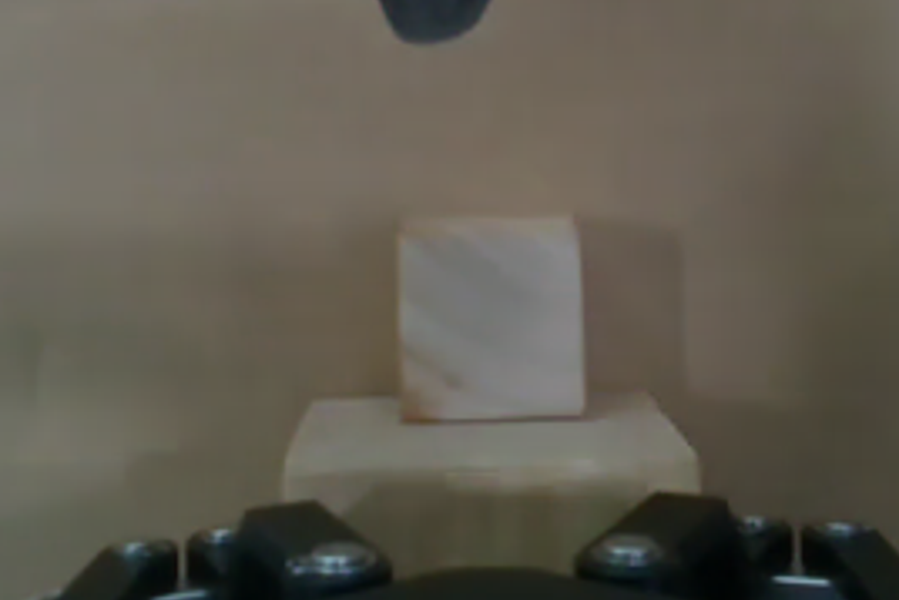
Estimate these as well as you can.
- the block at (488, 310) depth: 20 centimeters.
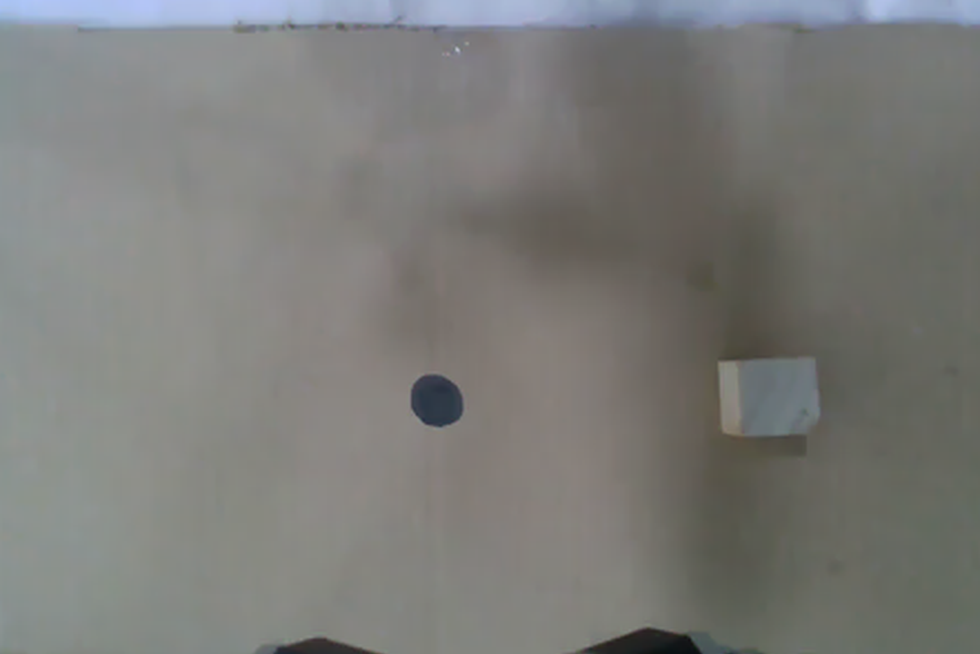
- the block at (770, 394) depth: 39 centimeters.
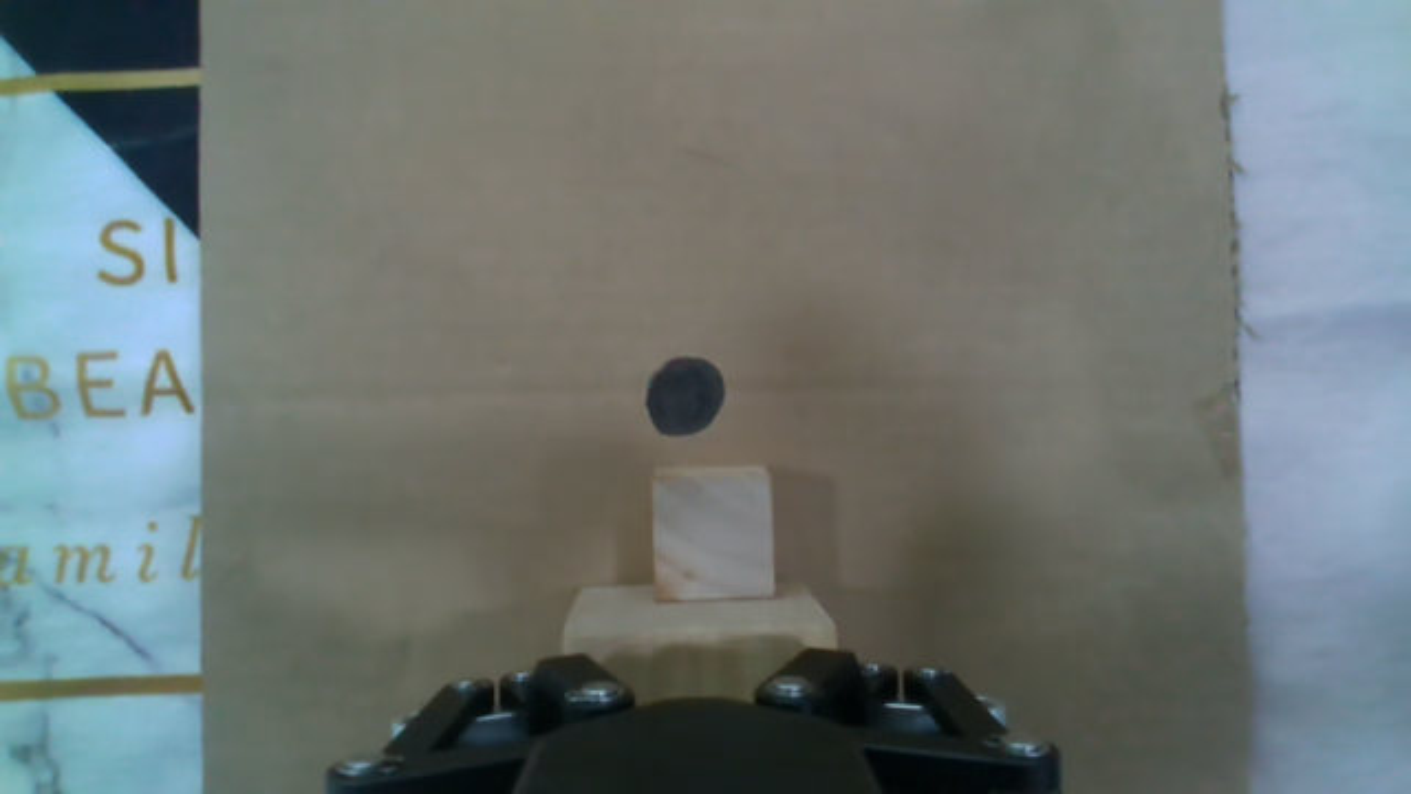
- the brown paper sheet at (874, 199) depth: 28 centimeters.
